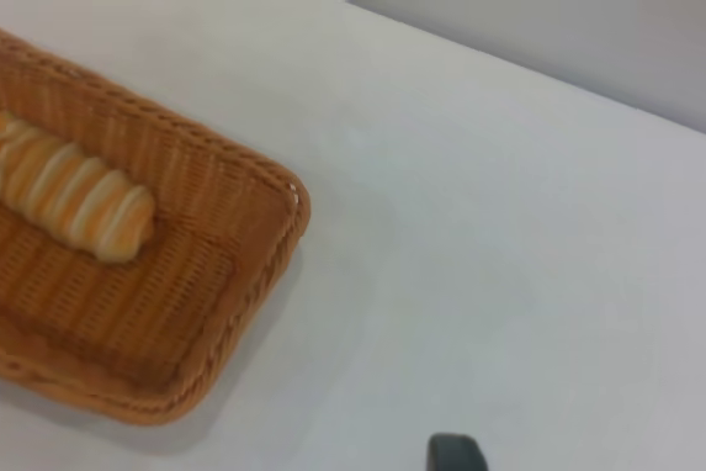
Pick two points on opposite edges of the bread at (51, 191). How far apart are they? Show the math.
Actual size ≈ 6.1 cm
Edge pixels: (33, 222), (78, 147)
Size in the image = √((78 − 33)² + (222 − 147)²) = 87 px
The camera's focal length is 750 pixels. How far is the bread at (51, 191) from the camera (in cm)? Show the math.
Depth = focal length × actual size ÷ size in the image = 750 × 6.1 ÷ 87 = 52.6 cm
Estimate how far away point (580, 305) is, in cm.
60.2
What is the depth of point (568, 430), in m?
0.557
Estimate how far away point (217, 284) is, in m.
0.546
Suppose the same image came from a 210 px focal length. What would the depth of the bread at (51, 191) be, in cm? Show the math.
Depth = focal length × actual size ÷ size in the image = 210 × 6.1 ÷ 87 = 14.7 cm
